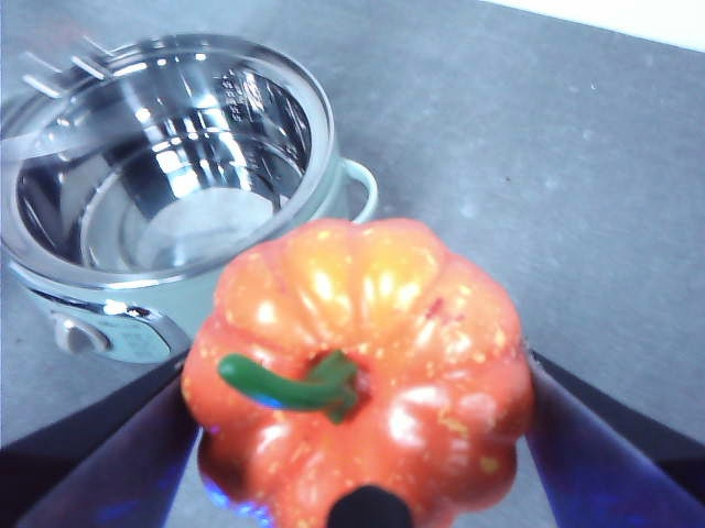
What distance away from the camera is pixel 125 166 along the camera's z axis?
439 millimetres

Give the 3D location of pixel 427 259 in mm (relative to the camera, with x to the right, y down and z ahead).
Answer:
(13, -1, 99)

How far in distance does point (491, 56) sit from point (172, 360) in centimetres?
60.0

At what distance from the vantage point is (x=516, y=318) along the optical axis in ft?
0.331

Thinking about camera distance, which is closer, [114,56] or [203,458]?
[203,458]

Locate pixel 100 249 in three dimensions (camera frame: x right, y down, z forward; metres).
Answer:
(-0.215, -0.011, 0.413)

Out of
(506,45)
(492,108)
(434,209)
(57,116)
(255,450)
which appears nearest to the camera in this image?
(255,450)

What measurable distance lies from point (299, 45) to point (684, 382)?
1.796ft

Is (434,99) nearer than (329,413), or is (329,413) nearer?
(329,413)

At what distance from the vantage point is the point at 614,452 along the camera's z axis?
0.074 meters

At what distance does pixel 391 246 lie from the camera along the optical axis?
100 millimetres

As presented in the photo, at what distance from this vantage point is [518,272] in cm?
43.8

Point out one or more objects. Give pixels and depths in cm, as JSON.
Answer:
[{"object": "bare steel inner bowl", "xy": [165, 188], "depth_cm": 46.1}]

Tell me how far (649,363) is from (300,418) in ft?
1.264

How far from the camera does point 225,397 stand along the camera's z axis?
0.089m

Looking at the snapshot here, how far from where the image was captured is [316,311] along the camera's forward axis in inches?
3.63

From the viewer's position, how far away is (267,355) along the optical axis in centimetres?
9.0

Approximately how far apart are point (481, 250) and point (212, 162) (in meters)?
0.262
